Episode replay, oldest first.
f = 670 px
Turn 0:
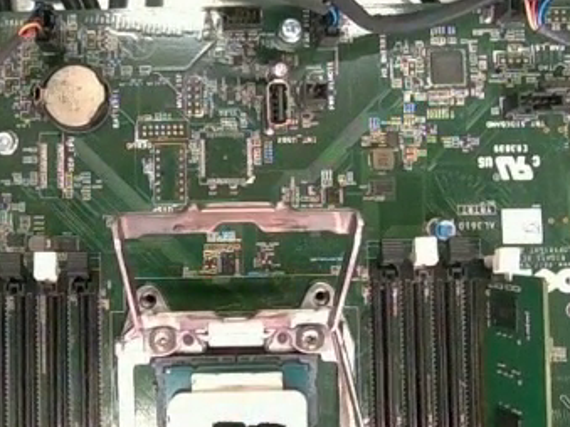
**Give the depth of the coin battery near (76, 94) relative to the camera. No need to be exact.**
21 cm

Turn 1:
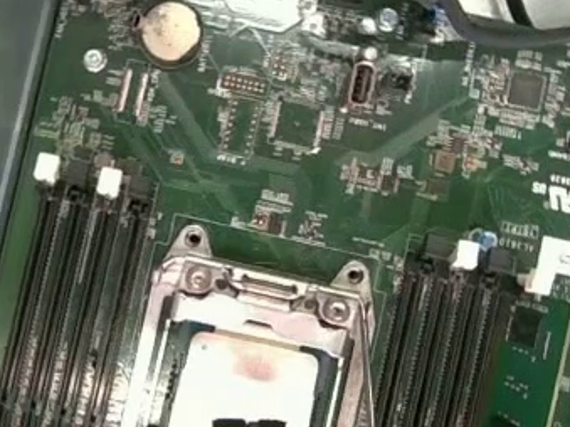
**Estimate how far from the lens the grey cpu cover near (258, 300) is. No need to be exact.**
22 cm

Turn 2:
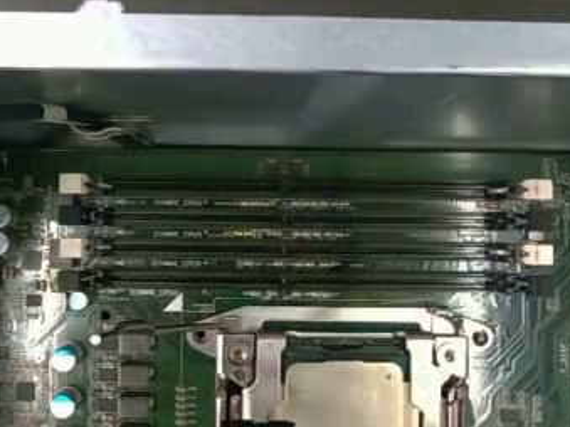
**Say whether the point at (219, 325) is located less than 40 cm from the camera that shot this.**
yep

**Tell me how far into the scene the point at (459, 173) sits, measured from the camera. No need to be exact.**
23 cm

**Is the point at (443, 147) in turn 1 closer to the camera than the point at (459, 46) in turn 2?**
nope

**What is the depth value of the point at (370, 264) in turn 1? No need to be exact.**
23 cm

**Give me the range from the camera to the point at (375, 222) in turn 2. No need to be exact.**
23 cm

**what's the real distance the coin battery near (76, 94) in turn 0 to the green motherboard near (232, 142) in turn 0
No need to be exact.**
5 cm

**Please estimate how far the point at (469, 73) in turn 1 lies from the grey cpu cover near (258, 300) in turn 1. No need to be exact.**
11 cm

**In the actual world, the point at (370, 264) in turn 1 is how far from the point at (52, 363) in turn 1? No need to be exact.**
11 cm

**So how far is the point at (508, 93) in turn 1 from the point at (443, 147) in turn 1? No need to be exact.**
3 cm

